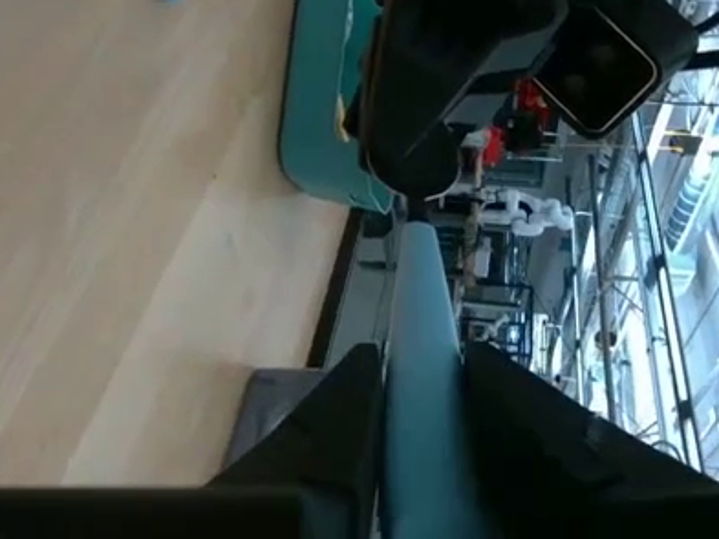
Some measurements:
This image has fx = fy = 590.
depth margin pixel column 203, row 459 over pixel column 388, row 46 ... 21.6 centimeters
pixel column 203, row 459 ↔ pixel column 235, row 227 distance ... 16.0 centimeters
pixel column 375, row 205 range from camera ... 51.3 centimeters
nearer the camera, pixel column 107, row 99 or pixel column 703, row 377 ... Pixel column 107, row 99
